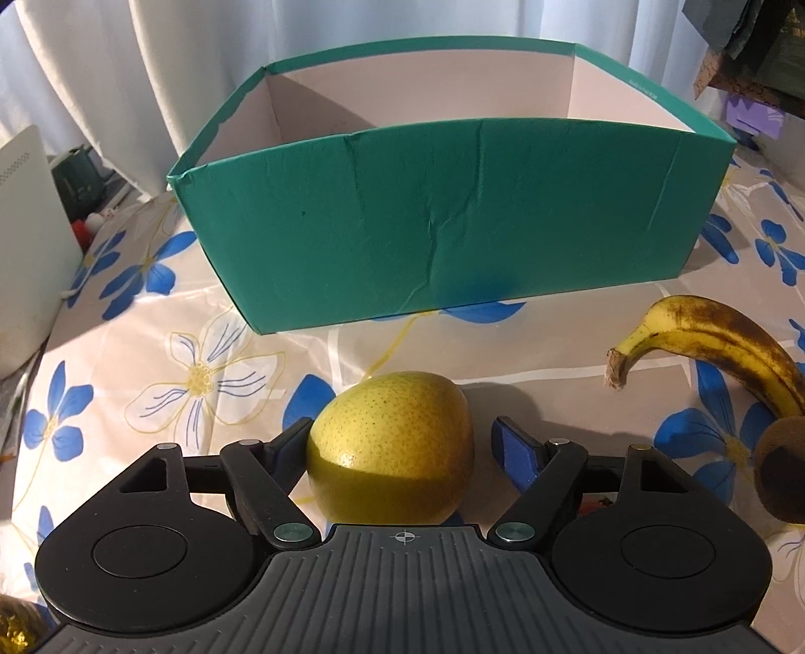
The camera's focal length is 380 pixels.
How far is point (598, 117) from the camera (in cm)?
25.8
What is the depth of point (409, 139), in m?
0.12
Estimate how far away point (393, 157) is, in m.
0.13
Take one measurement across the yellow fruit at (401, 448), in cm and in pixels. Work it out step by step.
Real size ~ 5.6 cm
Opposite edges: (307, 448), (473, 448)
Size in the image = 473 - 307 = 166 px
